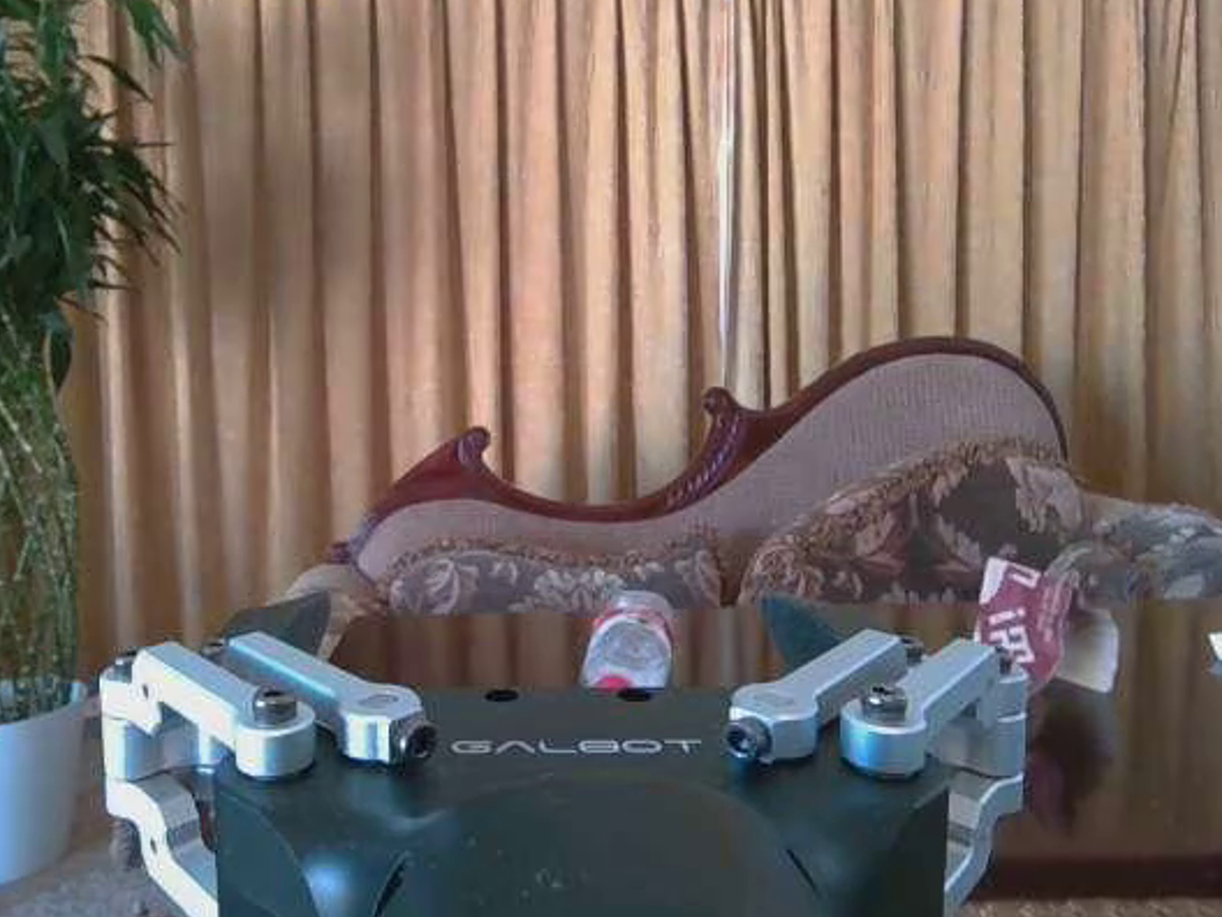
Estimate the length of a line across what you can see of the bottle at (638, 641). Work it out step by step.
Physical size ≈ 6.7 cm
Endpoints: (589, 641), (674, 641)
Size in pixels = 674 − 589 = 85 px
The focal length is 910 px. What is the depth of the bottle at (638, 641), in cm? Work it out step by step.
Depth = focal length × physical size / size in pixels = 910 × 6.7 / 85 = 71.7 cm
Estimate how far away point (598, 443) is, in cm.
262.7
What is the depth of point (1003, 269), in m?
2.616
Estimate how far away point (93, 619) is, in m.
2.610
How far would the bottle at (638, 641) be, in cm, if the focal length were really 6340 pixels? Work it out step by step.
Depth = focal length × physical size / size in pixels = 6340 × 6.7 / 85 = 499.7 cm
